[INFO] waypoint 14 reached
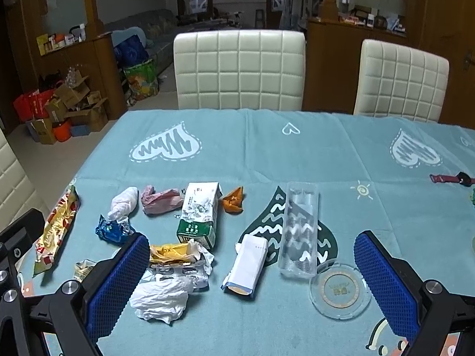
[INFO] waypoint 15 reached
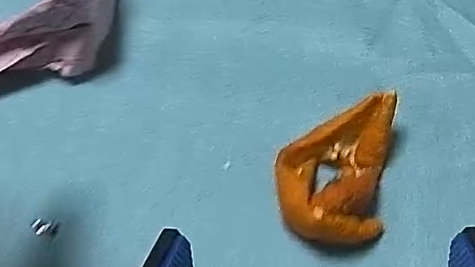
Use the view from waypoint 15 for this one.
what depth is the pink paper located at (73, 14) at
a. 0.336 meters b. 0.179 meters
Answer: b. 0.179 meters
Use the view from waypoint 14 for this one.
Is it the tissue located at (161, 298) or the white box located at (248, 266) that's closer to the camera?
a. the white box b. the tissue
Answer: b. the tissue
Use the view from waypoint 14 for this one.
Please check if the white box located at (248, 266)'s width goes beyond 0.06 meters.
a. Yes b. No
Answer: b. No
